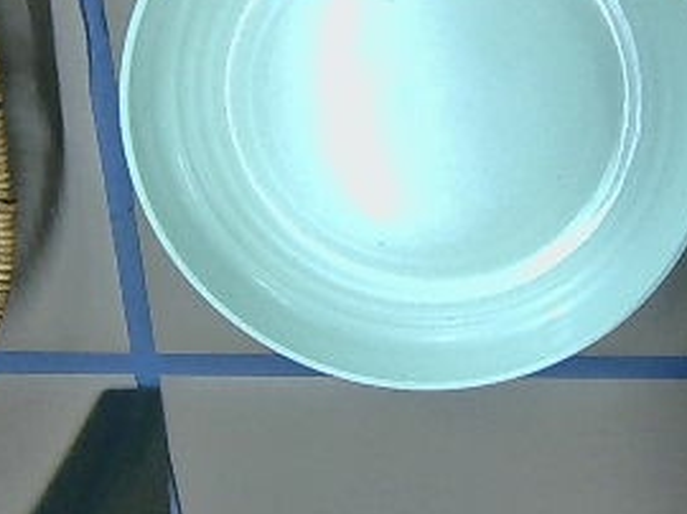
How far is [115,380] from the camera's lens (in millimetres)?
482

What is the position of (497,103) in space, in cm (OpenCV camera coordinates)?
(5.2, -5.2, 39.6)

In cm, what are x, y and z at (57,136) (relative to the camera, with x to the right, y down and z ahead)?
(-10.3, -4.4, 43.6)

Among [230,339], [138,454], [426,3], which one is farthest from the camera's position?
[230,339]

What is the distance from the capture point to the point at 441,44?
1.279 feet

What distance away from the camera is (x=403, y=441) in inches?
18.73

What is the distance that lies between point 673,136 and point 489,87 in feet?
0.21

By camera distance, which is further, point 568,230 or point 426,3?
point 568,230

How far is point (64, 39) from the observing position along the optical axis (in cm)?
41.8

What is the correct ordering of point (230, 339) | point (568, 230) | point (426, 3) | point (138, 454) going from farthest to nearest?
point (230, 339), point (568, 230), point (426, 3), point (138, 454)

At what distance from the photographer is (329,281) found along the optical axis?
0.43 meters

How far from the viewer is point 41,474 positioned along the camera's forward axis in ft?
1.67

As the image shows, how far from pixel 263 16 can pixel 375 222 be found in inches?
3.27

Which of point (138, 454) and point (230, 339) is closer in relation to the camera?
point (138, 454)

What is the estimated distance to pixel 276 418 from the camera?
479mm

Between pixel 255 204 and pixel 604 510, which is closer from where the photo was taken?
pixel 255 204

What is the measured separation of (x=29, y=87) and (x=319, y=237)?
0.12 m

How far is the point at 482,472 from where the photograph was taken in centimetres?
47.7

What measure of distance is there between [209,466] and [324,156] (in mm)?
151

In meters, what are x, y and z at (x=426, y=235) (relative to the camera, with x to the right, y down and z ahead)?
(0.029, -0.008, 0.421)

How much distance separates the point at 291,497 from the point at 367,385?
0.06 meters

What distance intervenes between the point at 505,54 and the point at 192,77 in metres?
0.11

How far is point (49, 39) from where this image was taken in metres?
0.42
